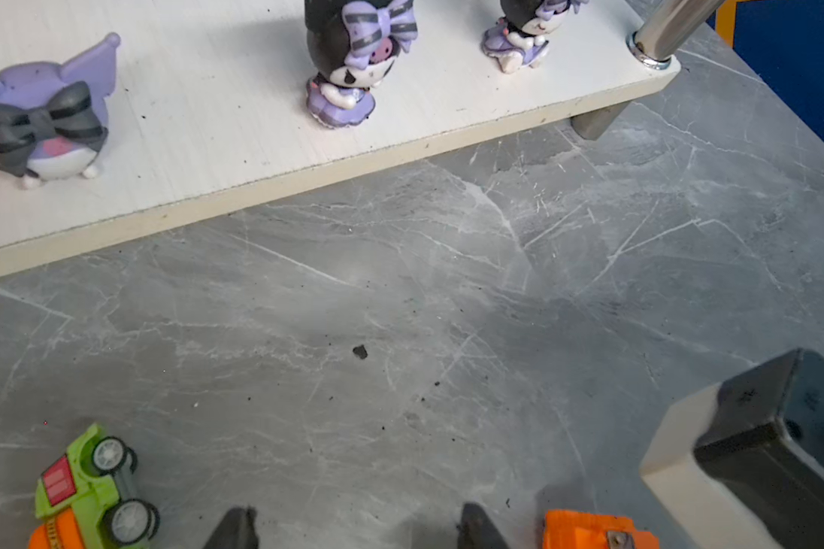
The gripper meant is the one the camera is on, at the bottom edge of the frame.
The in-plane displacement between the gripper axis and the pale purple figurine at 34,124 amounts to 9.0 cm to the left and 5.2 cm up.
You point straight at the black-eared figurine at 359,37 after moving 0.4 cm to the right and 6.9 cm up.
Projected onto the approach axis, the distance from the fingertips to the green-and-orange car comes to 5.0 cm.
The black-eared figurine at 359,37 lies ahead of the gripper tips, along the gripper axis, by 12.4 cm.
The green-and-orange car lies to the gripper's left.
